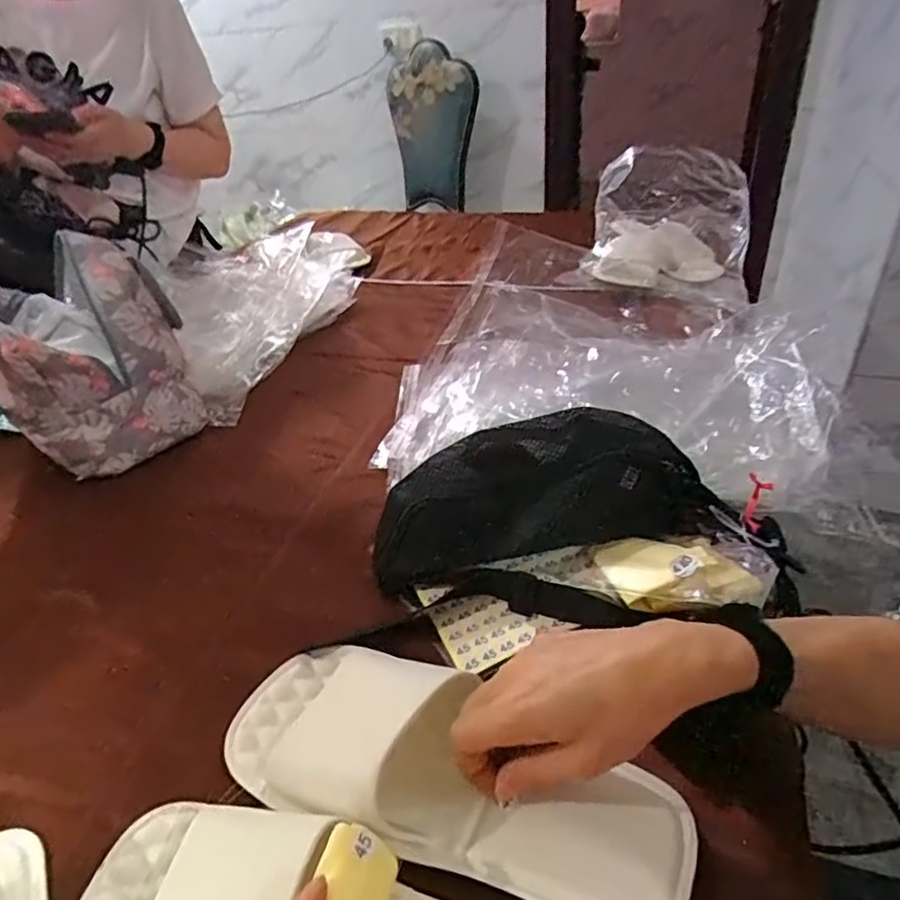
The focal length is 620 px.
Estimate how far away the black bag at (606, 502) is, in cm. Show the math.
Opposite edges: (373, 563), (802, 566)
True size ≈ 35.5 cm
Apparent size = √((802 − 373)² + (566 − 563)²) = 429 px
Distance = focal length × true size / apparent size = 620 × 35.5 / 429 = 51.3 cm
